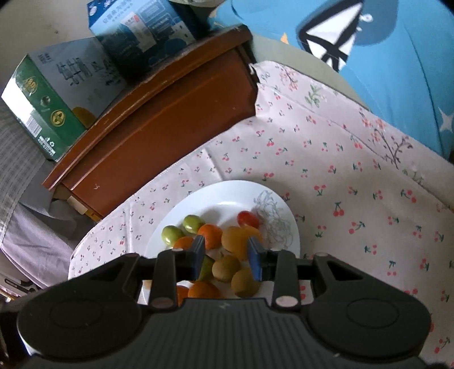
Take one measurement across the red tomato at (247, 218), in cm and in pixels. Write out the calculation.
Real size ~ 2.4 cm
Edge pixels: (236, 217), (259, 220)
Size in the image = sqrt((259 - 236)**2 + (220 - 217)**2) = 23 px
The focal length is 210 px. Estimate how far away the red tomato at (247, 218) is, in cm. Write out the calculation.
Depth = focal length * real size / size in the image = 210 * 2.4 / 23 = 21.9 cm
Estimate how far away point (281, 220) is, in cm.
21.1
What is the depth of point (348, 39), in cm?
10.9
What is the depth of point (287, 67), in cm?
23.0
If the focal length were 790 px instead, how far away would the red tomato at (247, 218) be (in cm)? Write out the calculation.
Depth = focal length * real size / size in the image = 790 * 2.4 / 23 = 82.4 cm
